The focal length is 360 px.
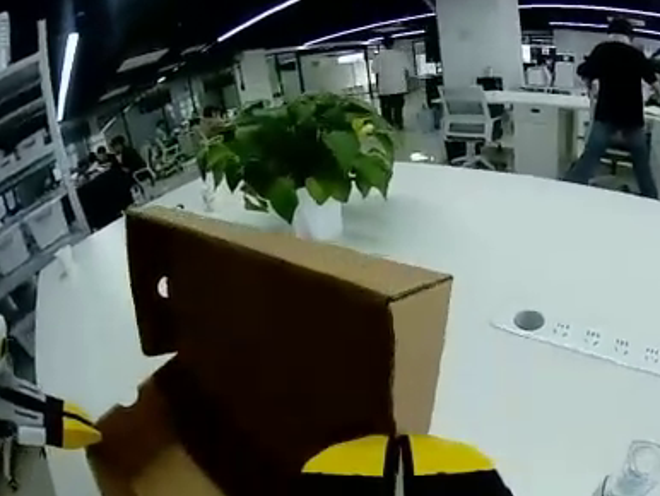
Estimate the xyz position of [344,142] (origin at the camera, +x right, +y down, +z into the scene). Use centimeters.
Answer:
(2.0, -17.3, 57.8)

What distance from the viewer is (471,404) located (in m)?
0.317

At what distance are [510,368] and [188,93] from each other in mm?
6908

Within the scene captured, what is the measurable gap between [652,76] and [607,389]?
2506 mm

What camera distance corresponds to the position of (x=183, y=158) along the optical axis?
6.097 metres

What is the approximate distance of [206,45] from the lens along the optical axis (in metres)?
5.587

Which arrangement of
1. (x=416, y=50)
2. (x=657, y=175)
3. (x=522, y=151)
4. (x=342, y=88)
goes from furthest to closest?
(x=342, y=88), (x=416, y=50), (x=522, y=151), (x=657, y=175)

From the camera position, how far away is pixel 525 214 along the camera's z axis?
2.162 feet

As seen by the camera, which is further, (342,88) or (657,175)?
(342,88)

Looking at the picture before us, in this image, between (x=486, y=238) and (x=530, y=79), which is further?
(x=530, y=79)

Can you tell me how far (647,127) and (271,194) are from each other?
2758mm

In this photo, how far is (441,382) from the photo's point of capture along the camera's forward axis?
13.86 inches

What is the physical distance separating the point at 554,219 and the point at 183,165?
6.304 m

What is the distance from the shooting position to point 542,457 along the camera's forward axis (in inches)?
9.34

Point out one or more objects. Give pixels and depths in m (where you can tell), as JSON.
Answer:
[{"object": "box", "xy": [277, 372]}, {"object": "clear bottle", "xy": [614, 490]}, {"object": "power strip", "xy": [601, 349], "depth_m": 0.318}]

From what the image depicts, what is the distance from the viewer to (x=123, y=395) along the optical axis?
438 mm

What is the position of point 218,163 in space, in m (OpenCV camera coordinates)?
(-0.216, -0.160, 0.650)

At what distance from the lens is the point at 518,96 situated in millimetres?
2734
